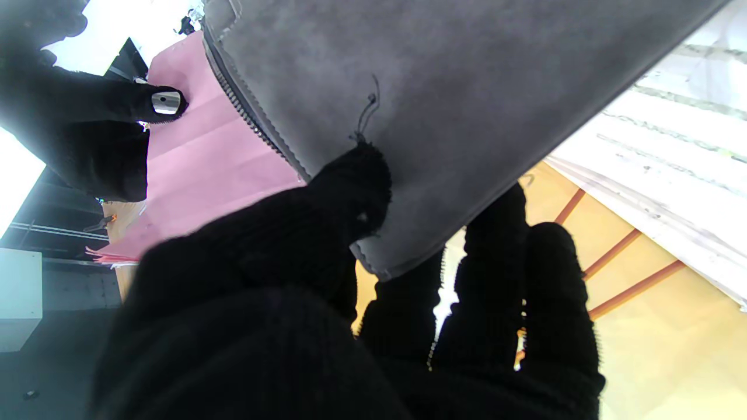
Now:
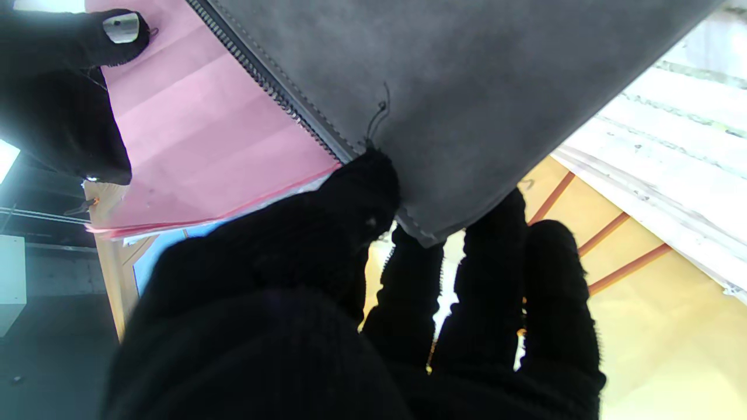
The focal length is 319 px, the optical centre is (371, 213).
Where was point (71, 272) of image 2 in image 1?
[85, 286]
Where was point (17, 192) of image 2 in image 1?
[36, 208]
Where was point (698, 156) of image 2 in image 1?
[706, 179]
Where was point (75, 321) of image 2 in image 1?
[88, 335]
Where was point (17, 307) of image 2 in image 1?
[33, 321]
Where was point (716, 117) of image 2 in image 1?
[722, 144]
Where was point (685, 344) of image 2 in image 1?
[703, 362]
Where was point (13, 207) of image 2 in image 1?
[31, 223]
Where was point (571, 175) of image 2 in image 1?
[581, 192]
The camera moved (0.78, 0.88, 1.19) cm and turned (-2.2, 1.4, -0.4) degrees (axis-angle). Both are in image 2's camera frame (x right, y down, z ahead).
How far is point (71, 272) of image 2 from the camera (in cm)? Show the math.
Same point in image 1: (85, 286)
Lens distortion: small
With the camera's turn undone = (85, 286) rotated by (2.2, -1.4, 0.4) degrees = (73, 273)
Parallax in x = 73 - 71 = 2 px, too small to triangulate
Estimated depth ≈ 234.5 cm
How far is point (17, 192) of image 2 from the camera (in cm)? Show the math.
Same point in image 1: (36, 208)
Lens distortion: too large to triangulate
Estimated depth ≈ 207.6 cm
